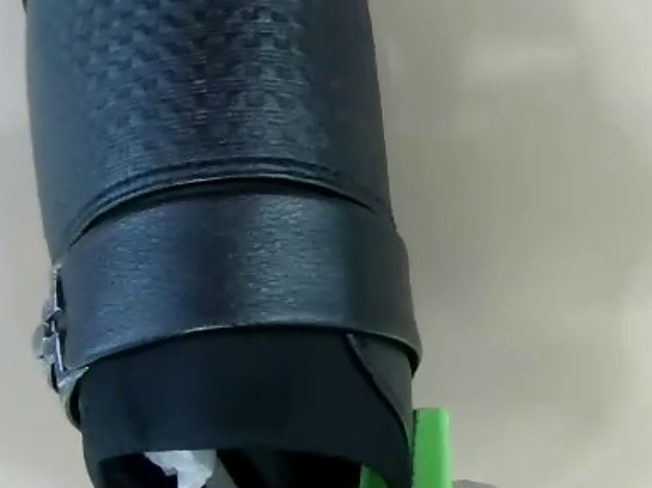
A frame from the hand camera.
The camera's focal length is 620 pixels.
The gripped shoe at <209, 149> appears at a camera distance of four inches.
Measured from the camera, the spot at pixel <11, 26> sits behind the spot at pixel <255, 55> by two inches.
The spot at pixel <424, 63> and the gripped shoe at <209, 149> sit about three inches from each other.
Of the spot at pixel <557, 217> and the spot at pixel <333, 313>, the shallower in depth is the spot at pixel <333, 313>.
